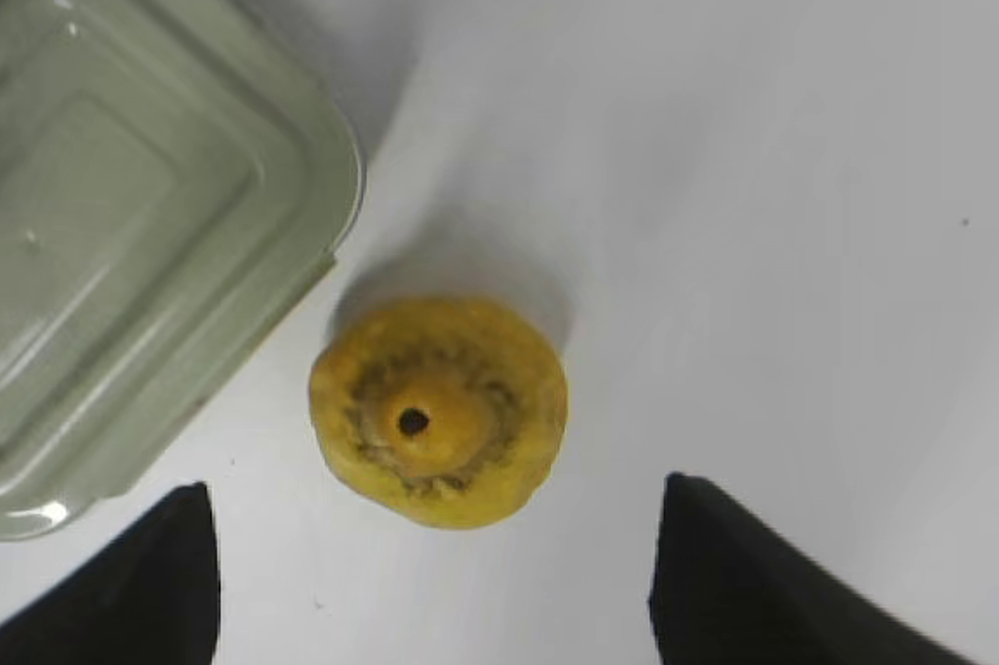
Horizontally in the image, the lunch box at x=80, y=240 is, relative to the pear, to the left.
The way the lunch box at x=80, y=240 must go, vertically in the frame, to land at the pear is down.
